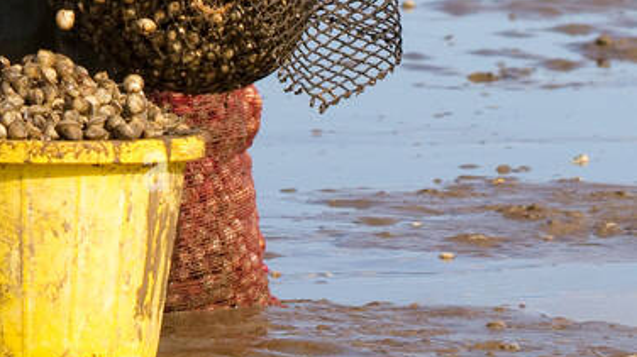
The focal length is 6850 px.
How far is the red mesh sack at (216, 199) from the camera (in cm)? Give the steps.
Edges: (209, 94), (219, 308)
Actual size: about 36.6 cm
Size in pixels = sqrt((219 - 209)^2 + (308 - 94)^2) = 214 px
Depth = focal length * actual size / size in pixels = 6850 * 36.6 / 214 = 1171.5 cm
